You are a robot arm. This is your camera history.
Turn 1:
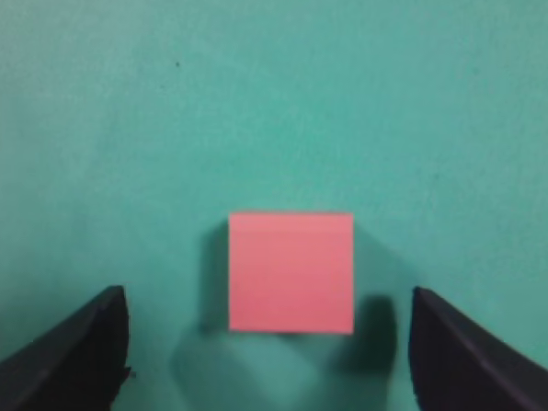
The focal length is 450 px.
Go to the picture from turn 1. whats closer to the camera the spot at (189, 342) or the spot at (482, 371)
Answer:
the spot at (482, 371)
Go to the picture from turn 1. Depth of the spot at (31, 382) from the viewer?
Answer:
88 mm
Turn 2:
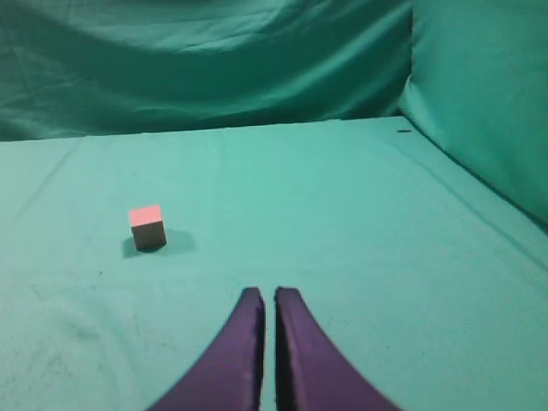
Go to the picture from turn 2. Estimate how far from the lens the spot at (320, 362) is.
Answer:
82 mm
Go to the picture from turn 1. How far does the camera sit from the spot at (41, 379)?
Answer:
89 mm
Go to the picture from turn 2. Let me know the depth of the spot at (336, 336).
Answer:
296 mm
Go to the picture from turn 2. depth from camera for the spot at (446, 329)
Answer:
299 mm
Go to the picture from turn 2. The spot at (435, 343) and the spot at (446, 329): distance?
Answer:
16 mm
